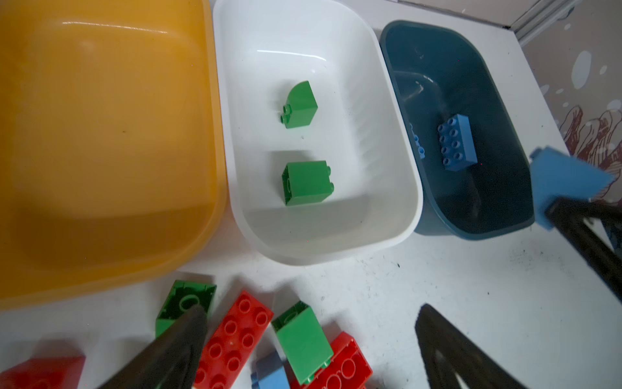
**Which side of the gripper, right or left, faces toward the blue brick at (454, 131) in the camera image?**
right

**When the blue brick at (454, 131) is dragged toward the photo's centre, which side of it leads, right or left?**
left

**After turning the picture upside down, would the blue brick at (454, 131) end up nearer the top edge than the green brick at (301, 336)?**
no

